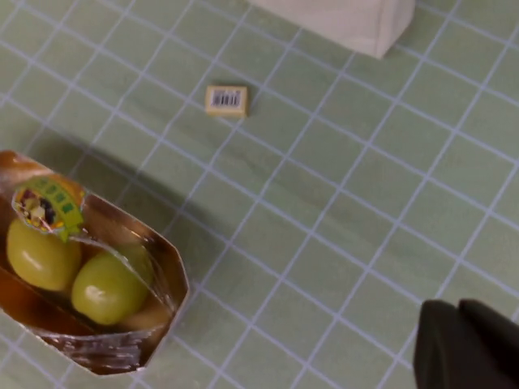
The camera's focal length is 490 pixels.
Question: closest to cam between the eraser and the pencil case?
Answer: the pencil case

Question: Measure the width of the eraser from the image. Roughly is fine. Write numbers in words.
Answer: three centimetres

